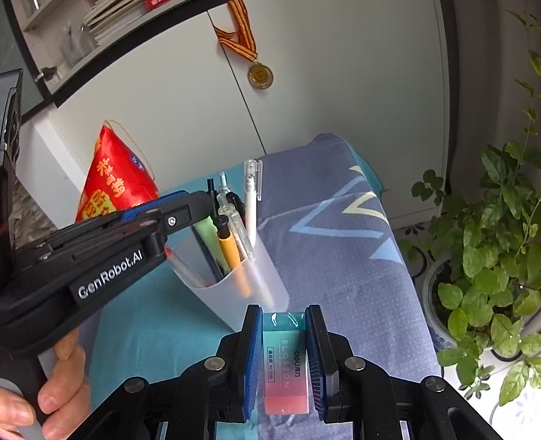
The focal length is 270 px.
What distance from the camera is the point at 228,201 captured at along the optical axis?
0.590 ft

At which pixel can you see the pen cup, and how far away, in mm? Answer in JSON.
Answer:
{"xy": [242, 276], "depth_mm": 185}

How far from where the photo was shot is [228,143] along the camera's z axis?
2.202 feet

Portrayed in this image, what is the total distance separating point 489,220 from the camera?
11.65 inches

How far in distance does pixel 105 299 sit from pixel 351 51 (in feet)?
2.130

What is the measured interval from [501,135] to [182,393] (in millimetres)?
754

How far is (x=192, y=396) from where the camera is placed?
5.9cm

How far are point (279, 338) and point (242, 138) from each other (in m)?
0.618

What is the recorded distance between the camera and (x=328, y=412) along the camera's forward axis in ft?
0.198

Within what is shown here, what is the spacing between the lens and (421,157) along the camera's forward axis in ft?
2.291

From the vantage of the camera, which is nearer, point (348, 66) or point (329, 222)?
point (329, 222)

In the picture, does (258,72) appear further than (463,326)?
Yes

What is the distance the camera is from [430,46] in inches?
18.62

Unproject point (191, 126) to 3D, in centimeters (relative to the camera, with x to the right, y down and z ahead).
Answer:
(-20.1, -23.9, 63.3)

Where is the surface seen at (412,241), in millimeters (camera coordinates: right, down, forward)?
(497, 68, 841)

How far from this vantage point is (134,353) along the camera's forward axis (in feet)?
0.855

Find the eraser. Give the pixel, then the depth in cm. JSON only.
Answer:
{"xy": [286, 365], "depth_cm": 10.6}

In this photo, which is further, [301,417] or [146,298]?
[146,298]

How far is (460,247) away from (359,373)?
48.5cm
